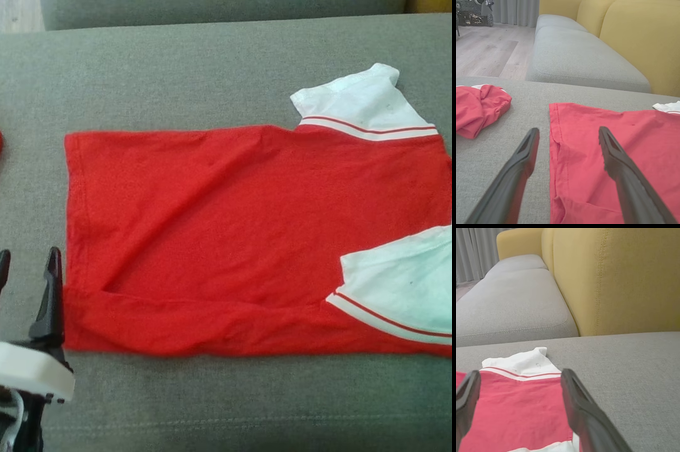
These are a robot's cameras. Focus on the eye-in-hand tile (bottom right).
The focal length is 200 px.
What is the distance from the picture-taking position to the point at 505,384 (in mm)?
295

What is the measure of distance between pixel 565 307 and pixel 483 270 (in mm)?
3298

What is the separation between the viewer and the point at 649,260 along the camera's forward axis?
548 mm

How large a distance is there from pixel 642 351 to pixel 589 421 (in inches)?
14.38

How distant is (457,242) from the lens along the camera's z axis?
3218 mm

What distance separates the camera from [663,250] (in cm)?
54.3

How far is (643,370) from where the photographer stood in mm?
357

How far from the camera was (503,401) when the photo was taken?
0.880ft

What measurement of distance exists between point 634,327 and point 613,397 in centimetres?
36.8

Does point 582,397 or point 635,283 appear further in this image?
point 635,283

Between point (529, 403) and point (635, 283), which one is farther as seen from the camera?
point (635, 283)

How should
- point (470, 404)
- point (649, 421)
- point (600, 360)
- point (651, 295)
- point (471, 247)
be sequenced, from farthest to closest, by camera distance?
1. point (471, 247)
2. point (651, 295)
3. point (600, 360)
4. point (649, 421)
5. point (470, 404)

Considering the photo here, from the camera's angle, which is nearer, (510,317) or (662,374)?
(662,374)

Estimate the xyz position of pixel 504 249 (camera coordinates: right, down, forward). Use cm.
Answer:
(-85.7, -123.2, 269.7)

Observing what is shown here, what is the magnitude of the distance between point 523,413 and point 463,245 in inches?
152.91

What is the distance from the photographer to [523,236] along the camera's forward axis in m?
2.63

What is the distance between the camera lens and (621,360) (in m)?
0.39

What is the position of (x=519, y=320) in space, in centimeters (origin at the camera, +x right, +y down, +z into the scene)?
(-16.2, -6.7, 66.4)

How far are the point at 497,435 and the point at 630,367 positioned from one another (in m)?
0.25

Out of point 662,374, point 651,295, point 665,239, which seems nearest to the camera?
point 662,374

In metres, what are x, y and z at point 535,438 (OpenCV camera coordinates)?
(-0.037, 0.117, 0.224)

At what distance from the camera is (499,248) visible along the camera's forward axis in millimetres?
2694

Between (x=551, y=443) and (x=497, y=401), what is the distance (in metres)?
0.10
